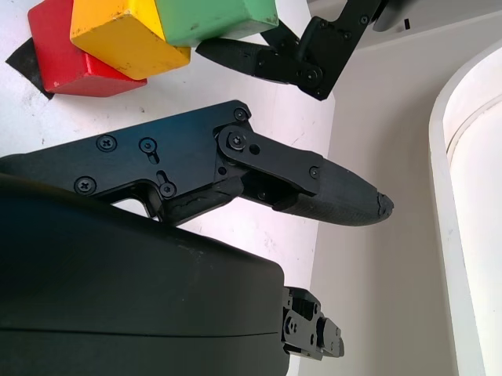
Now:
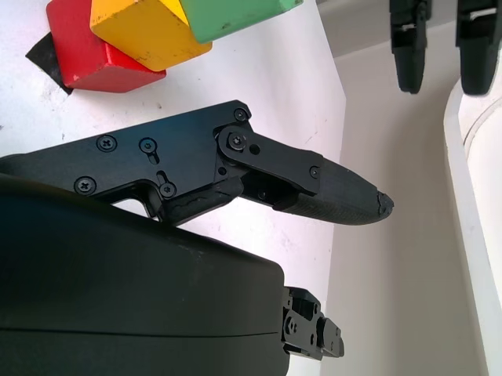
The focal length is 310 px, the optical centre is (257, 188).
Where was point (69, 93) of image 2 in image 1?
[50, 98]
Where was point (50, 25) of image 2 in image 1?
[32, 31]
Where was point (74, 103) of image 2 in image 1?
[54, 108]
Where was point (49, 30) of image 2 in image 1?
[31, 35]
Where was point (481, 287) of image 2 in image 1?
[455, 289]
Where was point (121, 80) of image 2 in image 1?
[103, 87]
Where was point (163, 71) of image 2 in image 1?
[144, 80]
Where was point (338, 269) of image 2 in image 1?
[322, 269]
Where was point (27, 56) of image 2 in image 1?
[7, 61]
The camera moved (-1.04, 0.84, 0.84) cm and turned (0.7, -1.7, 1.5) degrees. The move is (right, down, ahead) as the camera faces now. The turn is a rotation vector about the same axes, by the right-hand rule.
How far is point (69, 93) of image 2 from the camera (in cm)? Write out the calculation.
Match in image 1: (50, 98)
Lens distortion: small
With the camera's turn undone = (50, 98) rotated by (-0.7, 1.7, -1.5) degrees = (62, 109)
Disparity in y = 109 − 93 = 16 px
Pixels from centre = 109 − 188 = -79 px
Depth = (focal length × move down − pixels from centre × move ahead) / disparity = (310 × 0.84 − (-79) × 0.84) / 16 = (260.4 − (-66.36)) / 16 = 326.76 / 16 = 20.4 cm
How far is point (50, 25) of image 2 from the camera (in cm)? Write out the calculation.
Match in image 1: (32, 31)
Lens distortion: small
With the camera's turn undone = (32, 31) rotated by (-0.7, 1.7, -1.5) degrees = (43, 45)
Disparity in y = 45 − 25 = 20 px
Pixels from centre = 45 − 188 = -143 px
Depth = (focal length × move down − pixels from centre × move ahead) / disparity = (310 × 0.84 − (-143) × 0.84) / 20 = (260.4 − (-120.12)) / 20 = 380.52 / 20 = 19.0 cm
